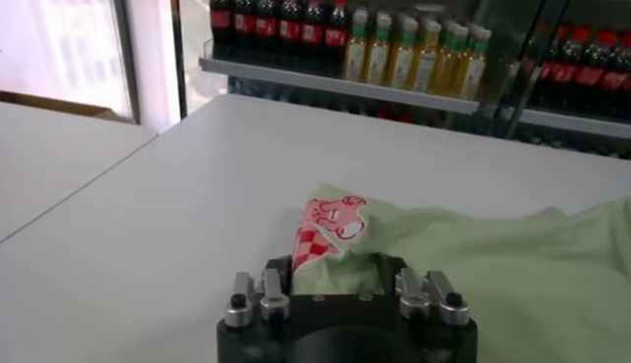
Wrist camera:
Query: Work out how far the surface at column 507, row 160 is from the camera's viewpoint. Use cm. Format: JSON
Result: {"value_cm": 45.9}
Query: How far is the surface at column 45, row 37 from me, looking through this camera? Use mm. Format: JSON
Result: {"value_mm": 1720}
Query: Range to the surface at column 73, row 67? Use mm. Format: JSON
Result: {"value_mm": 1786}
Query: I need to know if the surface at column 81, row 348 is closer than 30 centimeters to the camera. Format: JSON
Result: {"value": true}
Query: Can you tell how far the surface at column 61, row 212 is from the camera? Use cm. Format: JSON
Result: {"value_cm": 25.7}
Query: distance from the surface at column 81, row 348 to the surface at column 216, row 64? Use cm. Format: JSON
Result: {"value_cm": 99.8}
